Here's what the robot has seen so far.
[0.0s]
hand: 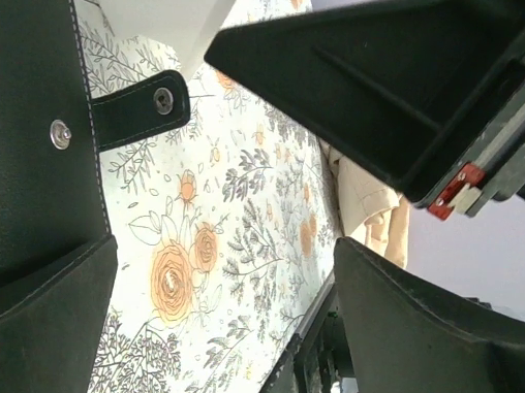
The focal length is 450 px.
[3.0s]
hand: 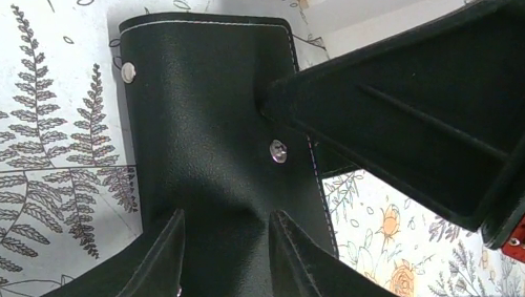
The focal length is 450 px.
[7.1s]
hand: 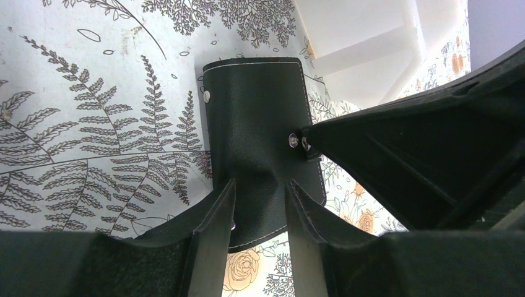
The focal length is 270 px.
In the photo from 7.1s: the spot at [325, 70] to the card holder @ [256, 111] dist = 85 millimetres
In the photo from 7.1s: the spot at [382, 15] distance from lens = 159 millimetres
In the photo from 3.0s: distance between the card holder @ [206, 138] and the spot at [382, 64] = 60 millimetres
